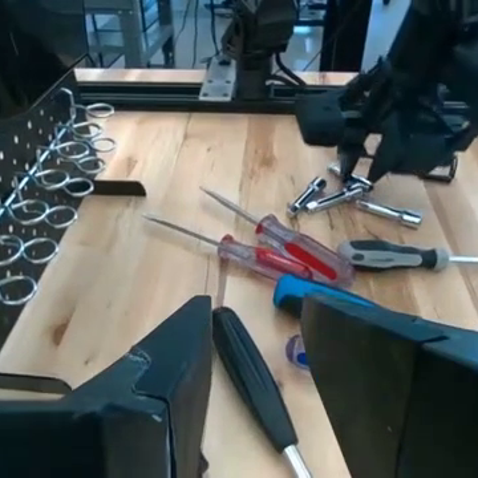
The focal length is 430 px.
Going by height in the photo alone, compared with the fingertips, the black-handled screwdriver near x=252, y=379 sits lower.
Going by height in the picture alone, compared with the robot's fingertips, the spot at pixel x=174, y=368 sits lower.
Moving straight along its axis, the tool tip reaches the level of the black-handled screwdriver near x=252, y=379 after 162 mm.
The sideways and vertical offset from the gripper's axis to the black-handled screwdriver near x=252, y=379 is 10 mm to the right and 143 mm down.
